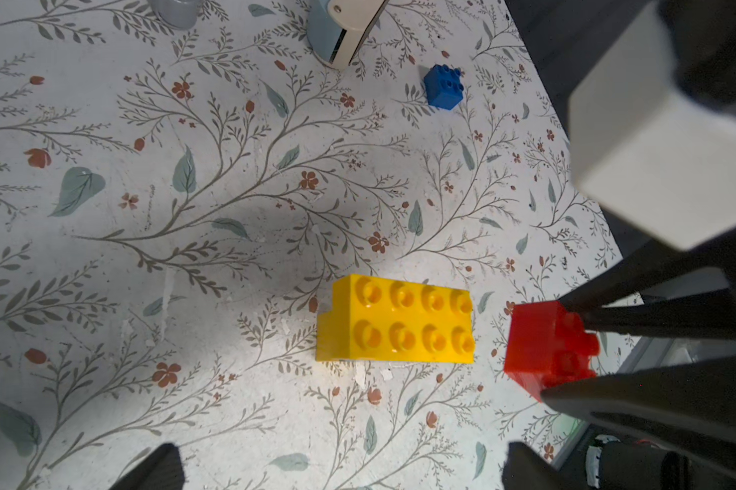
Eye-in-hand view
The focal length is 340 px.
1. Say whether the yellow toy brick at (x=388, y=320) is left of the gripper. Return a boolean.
False
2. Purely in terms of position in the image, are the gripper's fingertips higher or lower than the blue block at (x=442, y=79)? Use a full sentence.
In the image, the gripper's fingertips appear lower than the blue block at (x=442, y=79).
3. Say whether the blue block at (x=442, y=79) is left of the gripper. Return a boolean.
False
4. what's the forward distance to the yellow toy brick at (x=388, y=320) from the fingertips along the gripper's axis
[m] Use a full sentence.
Along the tool axis, the yellow toy brick at (x=388, y=320) sits beyond the tool tip by 0.051 meters.
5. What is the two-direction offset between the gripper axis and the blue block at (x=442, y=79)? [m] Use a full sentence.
In the gripper frame, pointing the fingers straight at the blue block at (x=442, y=79) calls for a shift of 0.105 meters to the right and 0.095 meters up.
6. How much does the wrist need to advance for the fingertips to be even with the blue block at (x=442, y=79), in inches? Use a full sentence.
In the pointing direction, the distance still to close between the jaws and the blue block at (x=442, y=79) is 12.9 inches.
